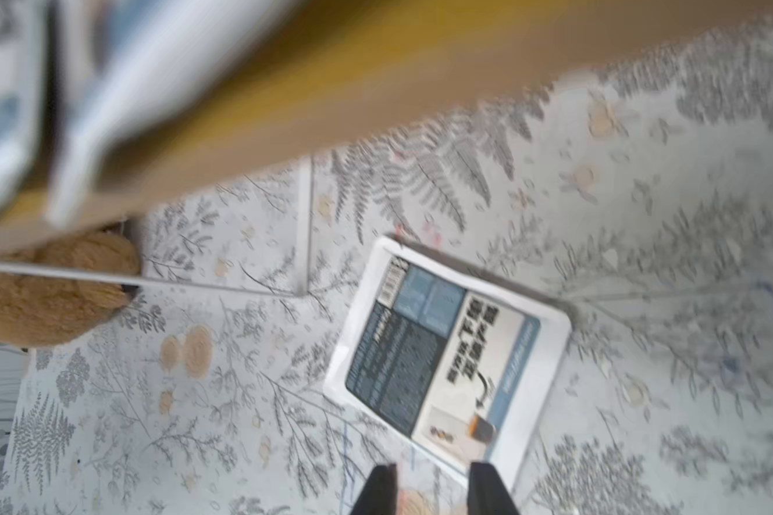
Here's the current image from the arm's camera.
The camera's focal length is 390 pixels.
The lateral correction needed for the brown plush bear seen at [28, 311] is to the left.
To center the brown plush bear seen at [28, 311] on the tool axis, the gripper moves 33.7 cm to the left and 9.0 cm down.
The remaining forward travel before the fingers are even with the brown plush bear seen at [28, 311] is 20.6 cm.
